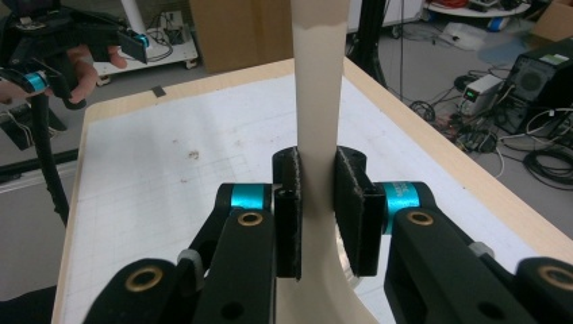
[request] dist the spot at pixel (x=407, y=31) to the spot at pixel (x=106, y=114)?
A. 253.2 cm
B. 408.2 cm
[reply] A. 253.2 cm
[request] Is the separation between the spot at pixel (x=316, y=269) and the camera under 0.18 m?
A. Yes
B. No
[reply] A. Yes
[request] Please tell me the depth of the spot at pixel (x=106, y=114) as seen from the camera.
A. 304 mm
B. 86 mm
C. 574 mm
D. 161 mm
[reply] C. 574 mm
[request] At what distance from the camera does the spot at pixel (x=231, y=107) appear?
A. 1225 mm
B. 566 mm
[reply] B. 566 mm
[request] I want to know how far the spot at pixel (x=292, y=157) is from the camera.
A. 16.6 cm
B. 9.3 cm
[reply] B. 9.3 cm
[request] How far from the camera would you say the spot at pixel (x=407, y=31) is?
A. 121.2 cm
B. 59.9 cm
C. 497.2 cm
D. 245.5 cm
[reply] D. 245.5 cm
